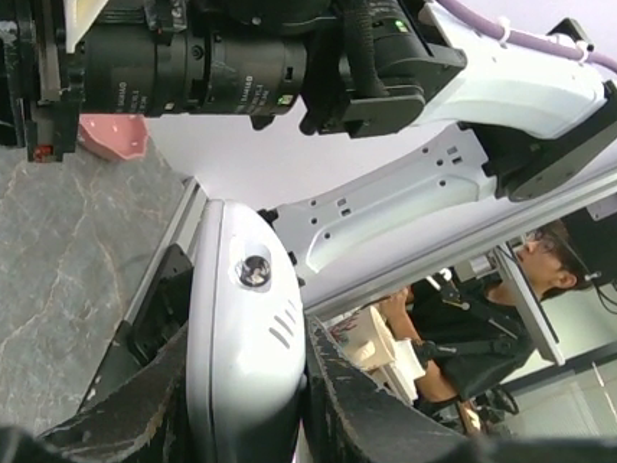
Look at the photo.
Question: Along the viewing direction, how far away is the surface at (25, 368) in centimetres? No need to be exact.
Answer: 36 cm

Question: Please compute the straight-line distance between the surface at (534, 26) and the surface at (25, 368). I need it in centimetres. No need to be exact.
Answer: 73 cm

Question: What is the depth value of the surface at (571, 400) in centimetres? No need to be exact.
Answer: 408 cm

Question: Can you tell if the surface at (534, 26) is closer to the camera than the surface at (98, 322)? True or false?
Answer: false

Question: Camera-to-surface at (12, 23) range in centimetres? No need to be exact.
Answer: 19 cm

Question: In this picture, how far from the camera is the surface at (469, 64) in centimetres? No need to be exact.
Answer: 33 cm

